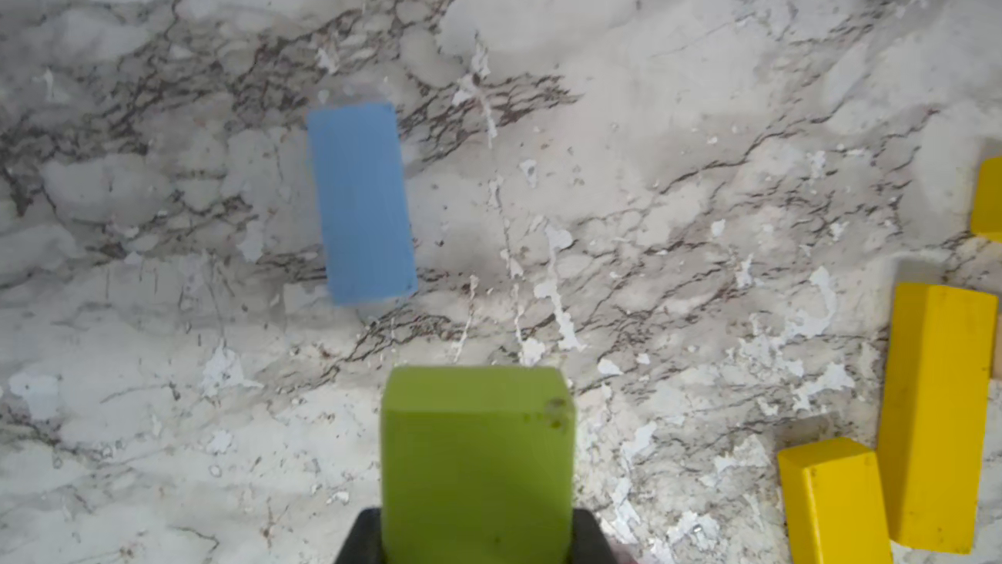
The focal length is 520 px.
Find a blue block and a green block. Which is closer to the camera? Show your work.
Blue block: at (351, 134), depth: about 17.0 cm
Green block: at (474, 426), depth: about 7.6 cm
Compare the depths: 7.6 < 17.0
Closer to the camera: green block
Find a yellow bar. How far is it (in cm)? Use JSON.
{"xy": [829, 474], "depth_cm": 18.7}
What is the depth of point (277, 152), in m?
0.183
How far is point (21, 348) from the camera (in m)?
0.172
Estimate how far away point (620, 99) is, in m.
0.198
